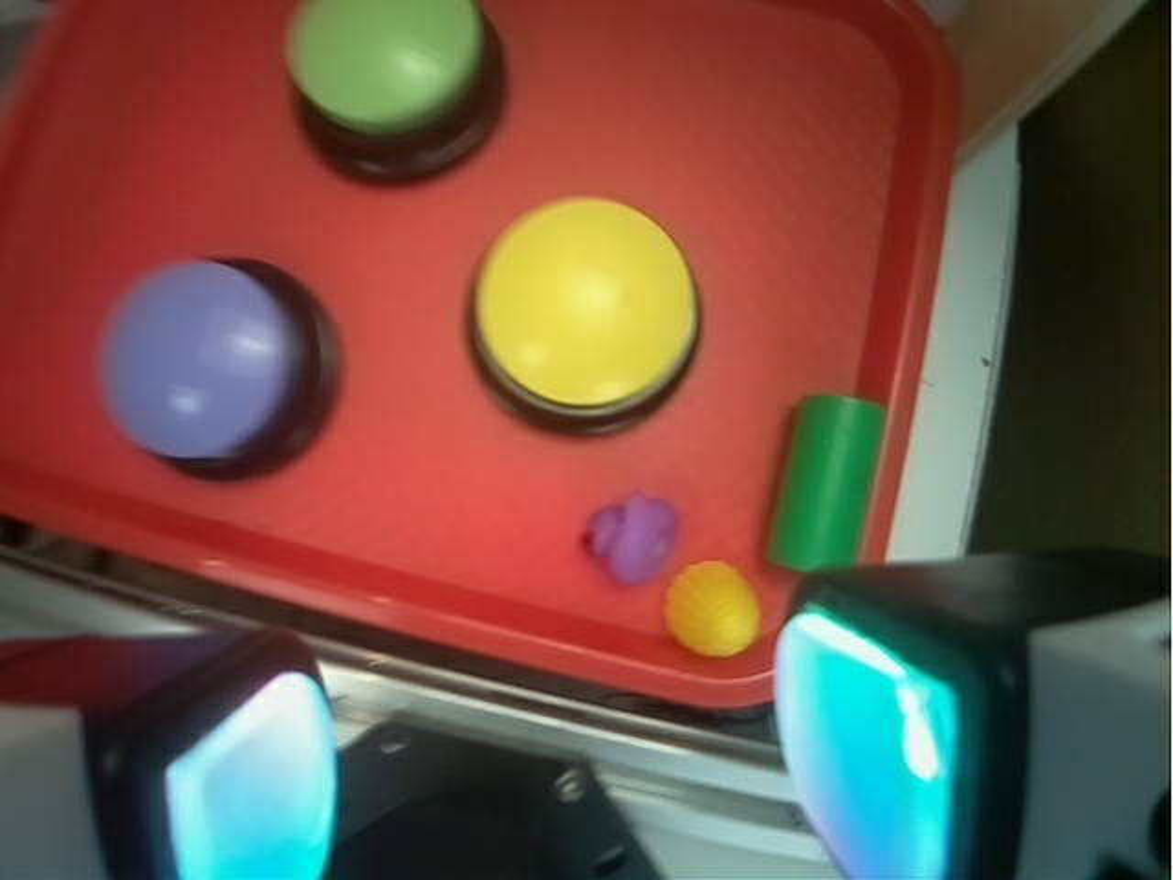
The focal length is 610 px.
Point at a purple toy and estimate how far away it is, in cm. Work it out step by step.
Pixel: (635, 538)
Edges: (596, 557), (676, 522)
Size in the image = √((676 − 596)² + (557 − 522)²) = 87 px
True size ≈ 3.1 cm
Depth = focal length × true size ÷ size in the image = 610 × 3.1 ÷ 87 = 21.7 cm
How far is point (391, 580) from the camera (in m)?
0.221
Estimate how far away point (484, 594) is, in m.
0.224
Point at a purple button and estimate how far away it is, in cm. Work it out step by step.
Pixel: (198, 356)
Edges: (103, 370), (336, 370)
Size in the image = 336 − 103 = 233 px
True size ≈ 8.0 cm
Depth = focal length × true size ÷ size in the image = 610 × 8.0 ÷ 233 = 20.9 cm
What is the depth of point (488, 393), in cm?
23.2
